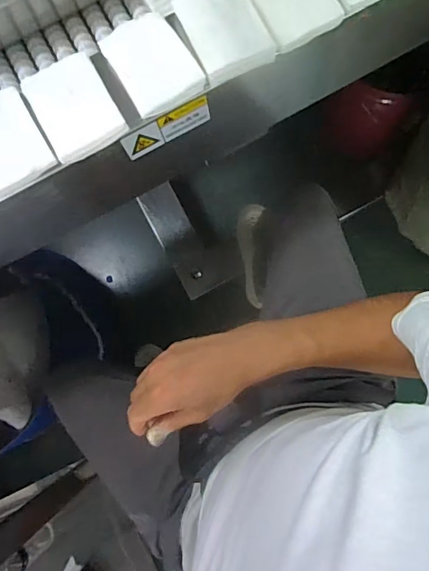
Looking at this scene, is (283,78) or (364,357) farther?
(283,78)

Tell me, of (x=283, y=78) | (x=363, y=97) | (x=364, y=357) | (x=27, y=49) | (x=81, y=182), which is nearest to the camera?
(x=364, y=357)

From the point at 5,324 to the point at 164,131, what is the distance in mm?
557

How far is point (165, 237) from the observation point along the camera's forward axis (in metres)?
1.22

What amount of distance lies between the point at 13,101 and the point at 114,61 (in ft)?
0.36

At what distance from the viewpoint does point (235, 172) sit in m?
1.18

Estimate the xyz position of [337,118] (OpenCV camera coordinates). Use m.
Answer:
(0.322, -0.438, 1.118)

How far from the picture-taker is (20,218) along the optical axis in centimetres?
121.6

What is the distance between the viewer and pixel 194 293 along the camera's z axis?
1.23m

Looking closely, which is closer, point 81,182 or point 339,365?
point 339,365

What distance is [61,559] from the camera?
94.3 centimetres

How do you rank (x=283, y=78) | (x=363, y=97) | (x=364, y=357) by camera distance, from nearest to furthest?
(x=364, y=357), (x=283, y=78), (x=363, y=97)

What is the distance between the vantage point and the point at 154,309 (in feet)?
4.64

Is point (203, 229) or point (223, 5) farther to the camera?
point (203, 229)

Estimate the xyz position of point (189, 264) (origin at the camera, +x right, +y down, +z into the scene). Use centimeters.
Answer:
(-7.0, -5.9, 122.9)

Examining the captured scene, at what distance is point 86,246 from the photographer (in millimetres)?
1354

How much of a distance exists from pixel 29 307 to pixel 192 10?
649 mm

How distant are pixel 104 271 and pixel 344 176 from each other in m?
0.78

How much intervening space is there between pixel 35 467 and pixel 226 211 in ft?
3.04

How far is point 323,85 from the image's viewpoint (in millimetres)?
869

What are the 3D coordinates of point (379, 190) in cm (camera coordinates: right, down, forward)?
(47.8, -27.5, 123.3)

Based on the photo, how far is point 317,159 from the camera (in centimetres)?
117.3

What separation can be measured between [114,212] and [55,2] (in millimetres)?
840
